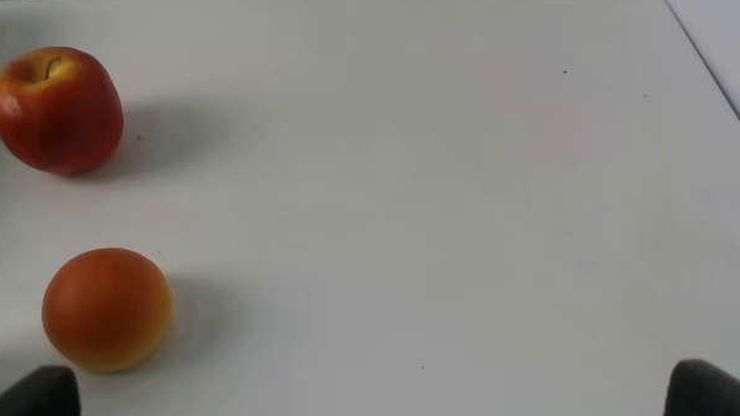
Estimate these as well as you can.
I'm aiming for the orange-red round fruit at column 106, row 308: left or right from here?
Relative to the gripper, the orange-red round fruit at column 106, row 308 is on the left.
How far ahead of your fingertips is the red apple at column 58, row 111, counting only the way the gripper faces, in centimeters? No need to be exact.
Along where the gripper points, the separation between its tips and the red apple at column 58, row 111 is 37 cm.
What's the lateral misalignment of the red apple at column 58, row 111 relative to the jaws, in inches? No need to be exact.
The off-center distance of the red apple at column 58, row 111 from the gripper centerline is 7 in to the left.
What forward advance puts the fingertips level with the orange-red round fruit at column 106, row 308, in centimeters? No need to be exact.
The approach depth from the fingertips to the orange-red round fruit at column 106, row 308 is about 24 cm.
